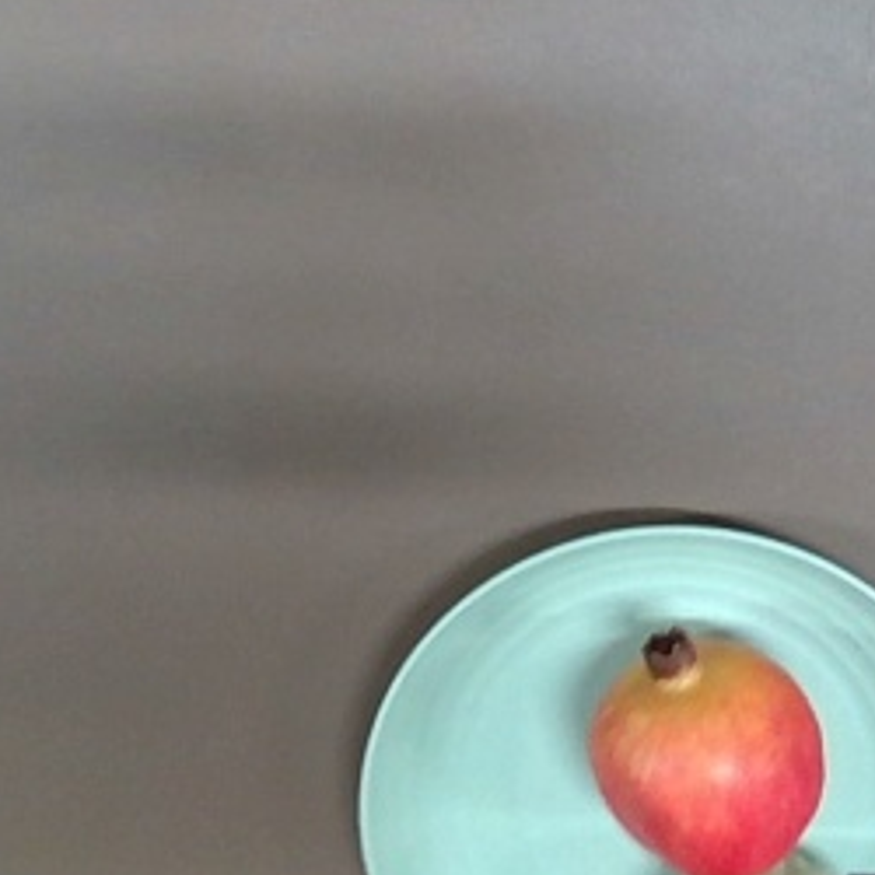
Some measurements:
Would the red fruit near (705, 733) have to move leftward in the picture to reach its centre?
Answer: yes
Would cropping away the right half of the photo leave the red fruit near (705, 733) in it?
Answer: no
